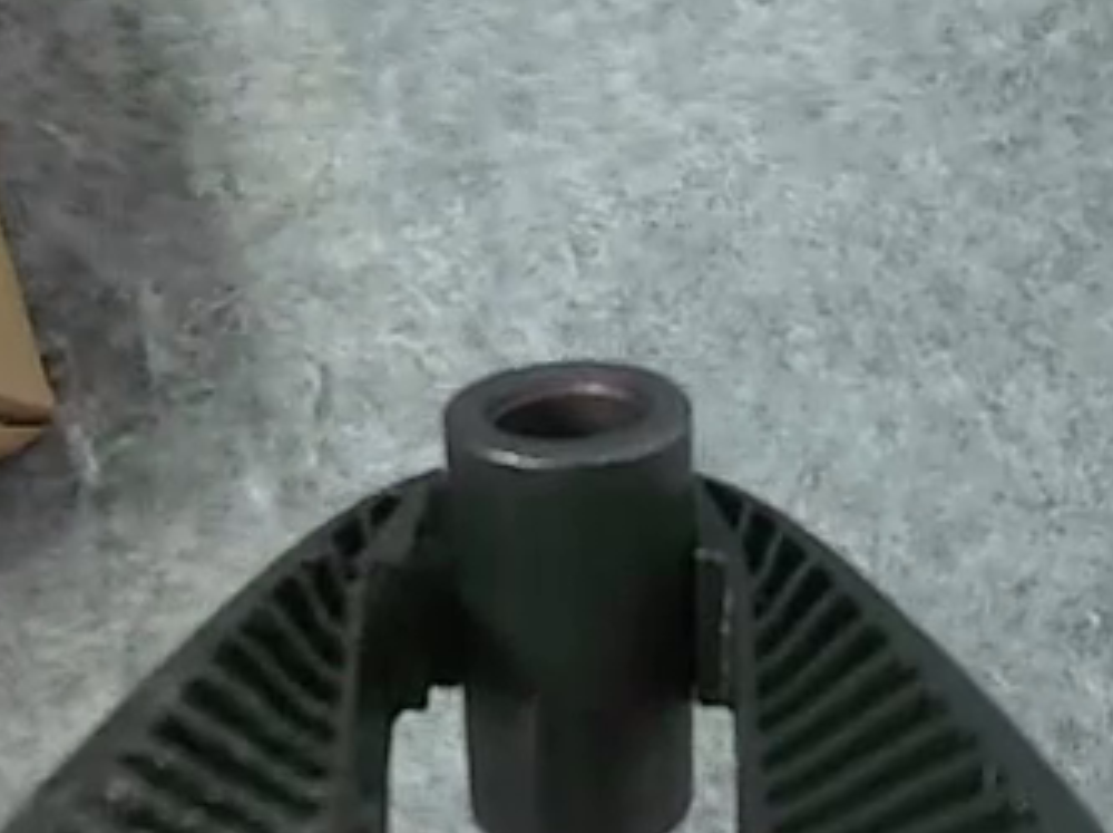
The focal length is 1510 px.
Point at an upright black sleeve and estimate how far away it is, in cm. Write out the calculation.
Position in the image: (573, 620)
Edges: (455, 616), (695, 611)
Apparent size = √((695 - 455)² + (616 - 611)²) = 240 px
Actual size ≈ 2.0 cm
Depth = focal length · actual size / apparent size = 1510 · 2.0 / 240 = 12.6 cm
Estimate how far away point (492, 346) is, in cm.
29.4
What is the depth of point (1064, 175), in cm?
29.8
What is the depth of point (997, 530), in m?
0.289
